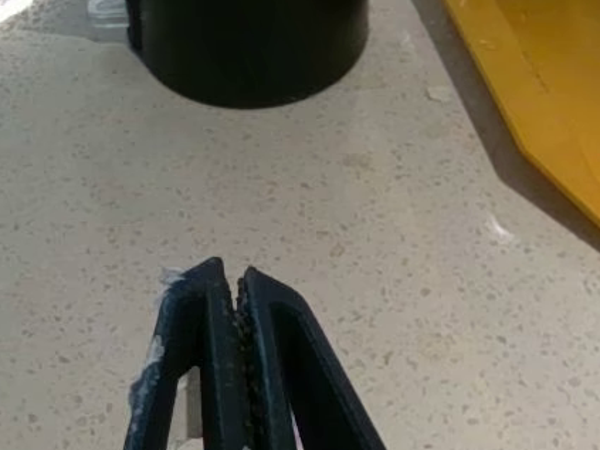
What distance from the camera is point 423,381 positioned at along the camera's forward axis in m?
0.420

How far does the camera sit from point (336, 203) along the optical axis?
48.9cm

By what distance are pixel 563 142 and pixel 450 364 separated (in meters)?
0.131

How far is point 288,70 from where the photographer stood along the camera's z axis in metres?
0.522

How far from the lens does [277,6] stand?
1.612 feet

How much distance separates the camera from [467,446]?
0.400m

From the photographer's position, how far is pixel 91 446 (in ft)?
1.296

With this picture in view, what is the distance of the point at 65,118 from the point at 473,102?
0.228 metres

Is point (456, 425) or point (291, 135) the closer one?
point (456, 425)

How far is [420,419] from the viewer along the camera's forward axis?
16.03 inches

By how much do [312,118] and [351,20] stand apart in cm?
5.6

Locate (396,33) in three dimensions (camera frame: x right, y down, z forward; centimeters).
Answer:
(5.3, -11.1, 57.7)

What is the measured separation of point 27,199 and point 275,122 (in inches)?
5.69

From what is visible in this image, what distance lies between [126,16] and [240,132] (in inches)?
5.18

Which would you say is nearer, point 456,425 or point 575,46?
point 456,425

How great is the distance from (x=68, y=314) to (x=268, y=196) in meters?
0.123

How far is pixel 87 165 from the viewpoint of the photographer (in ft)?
1.665

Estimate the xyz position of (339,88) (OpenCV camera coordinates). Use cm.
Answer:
(2.0, -7.6, 54.6)

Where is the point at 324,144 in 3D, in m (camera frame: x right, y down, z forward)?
(0.011, -0.043, 0.517)

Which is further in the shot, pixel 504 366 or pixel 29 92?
pixel 29 92

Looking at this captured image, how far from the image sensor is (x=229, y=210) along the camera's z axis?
486 mm
